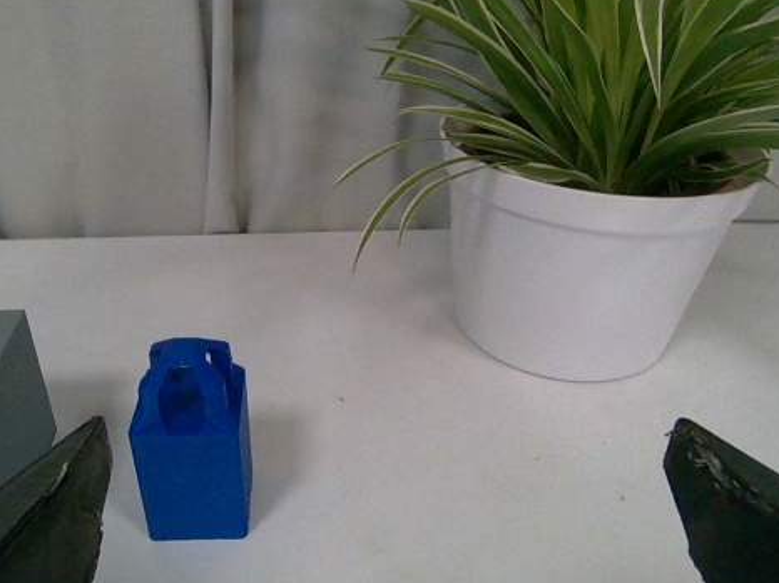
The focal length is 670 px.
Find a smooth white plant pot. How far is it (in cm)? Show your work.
Pixel: (587, 276)
Edge pixels: (452, 270), (697, 284)
Apparent span = sqrt((697 - 452)^2 + (284 - 270)^2) = 245 px
True span ≈ 14.3 cm
Depth = focal length * true span / apparent span = 670 * 14.3 / 245 = 39.1 cm
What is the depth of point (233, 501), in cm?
29.8
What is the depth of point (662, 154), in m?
0.338
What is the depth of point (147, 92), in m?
0.505
